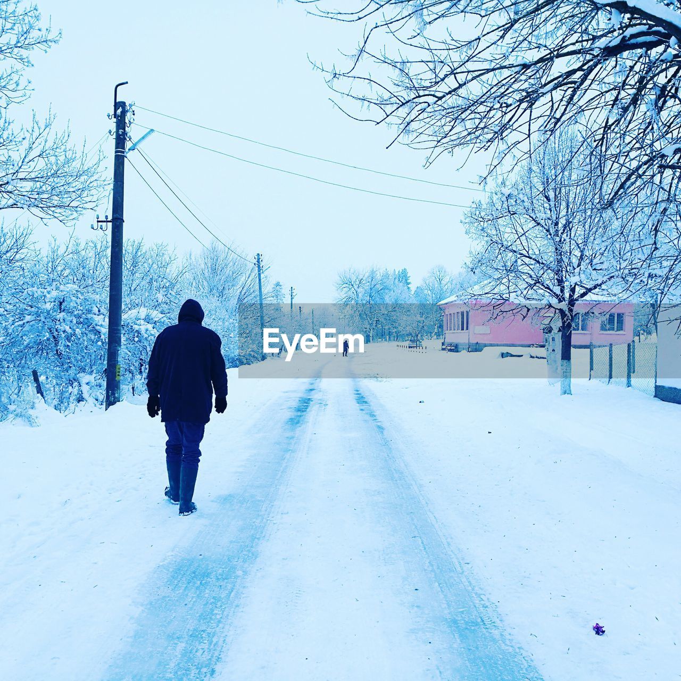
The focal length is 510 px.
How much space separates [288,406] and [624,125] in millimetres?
9760

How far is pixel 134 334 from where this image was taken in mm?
14805

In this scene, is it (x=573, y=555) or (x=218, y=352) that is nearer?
(x=573, y=555)

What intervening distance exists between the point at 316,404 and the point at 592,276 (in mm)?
7799

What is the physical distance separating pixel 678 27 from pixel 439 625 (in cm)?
473

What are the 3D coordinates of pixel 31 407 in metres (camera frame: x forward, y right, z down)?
(11.79, -7.19, 1.56)

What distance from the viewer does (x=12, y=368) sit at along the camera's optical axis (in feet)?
44.4

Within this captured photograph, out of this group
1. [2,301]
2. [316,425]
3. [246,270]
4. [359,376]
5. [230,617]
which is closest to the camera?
[230,617]

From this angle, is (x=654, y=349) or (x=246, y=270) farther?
(x=246, y=270)

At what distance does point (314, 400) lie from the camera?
14.4 metres

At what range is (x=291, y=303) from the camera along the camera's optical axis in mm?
76938

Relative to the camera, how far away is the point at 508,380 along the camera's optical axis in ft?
64.5

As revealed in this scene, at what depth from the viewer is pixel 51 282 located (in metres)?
13.5

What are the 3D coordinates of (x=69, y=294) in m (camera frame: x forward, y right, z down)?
(13.06, -7.00, -1.19)

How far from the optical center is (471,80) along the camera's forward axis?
4.30m

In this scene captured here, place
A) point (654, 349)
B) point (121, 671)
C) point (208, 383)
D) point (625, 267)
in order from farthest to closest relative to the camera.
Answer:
1. point (654, 349)
2. point (625, 267)
3. point (208, 383)
4. point (121, 671)

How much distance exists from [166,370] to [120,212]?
298 inches

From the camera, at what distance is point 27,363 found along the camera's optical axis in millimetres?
13656

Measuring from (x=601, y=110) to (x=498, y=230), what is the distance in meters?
8.50

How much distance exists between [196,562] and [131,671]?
1287mm

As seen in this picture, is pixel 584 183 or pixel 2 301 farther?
pixel 2 301

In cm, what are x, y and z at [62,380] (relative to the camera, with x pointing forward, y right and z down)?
(1404, -771, 110)

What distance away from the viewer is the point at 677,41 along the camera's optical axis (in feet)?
13.9
